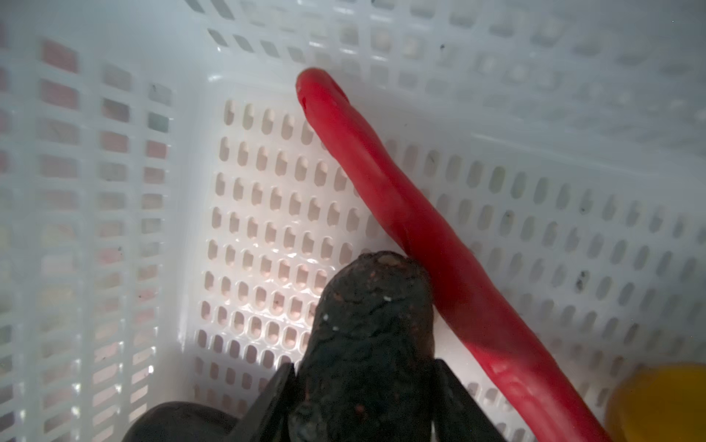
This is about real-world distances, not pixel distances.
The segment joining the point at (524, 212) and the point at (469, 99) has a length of 0.054 meters.
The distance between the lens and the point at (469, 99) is 0.097 meters.
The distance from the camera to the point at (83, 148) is 0.083 meters.
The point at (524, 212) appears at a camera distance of 0.114 meters.
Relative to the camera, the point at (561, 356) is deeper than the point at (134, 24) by 0.040 meters.
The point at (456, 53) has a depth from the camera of 0.078 meters.
